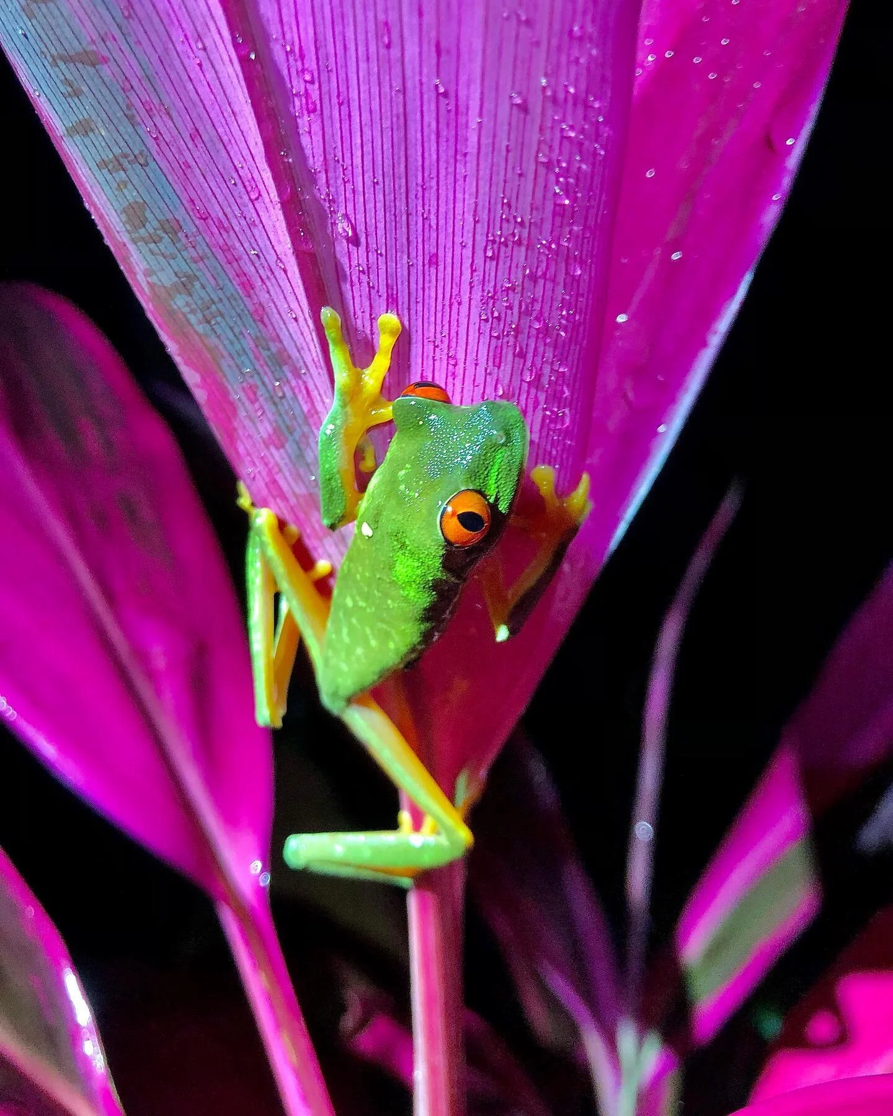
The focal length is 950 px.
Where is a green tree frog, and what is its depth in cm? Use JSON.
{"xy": [395, 580], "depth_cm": 13.9}
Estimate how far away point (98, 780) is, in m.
0.130
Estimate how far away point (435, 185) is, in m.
0.097
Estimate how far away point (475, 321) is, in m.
0.105
